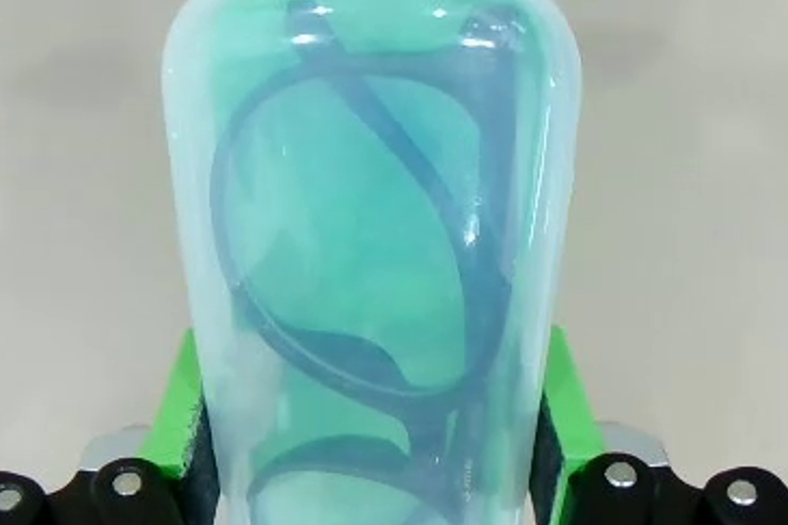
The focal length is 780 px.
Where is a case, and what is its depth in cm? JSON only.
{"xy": [363, 135], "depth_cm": 10.7}
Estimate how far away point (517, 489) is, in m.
0.13
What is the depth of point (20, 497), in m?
0.09
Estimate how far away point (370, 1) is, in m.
0.10
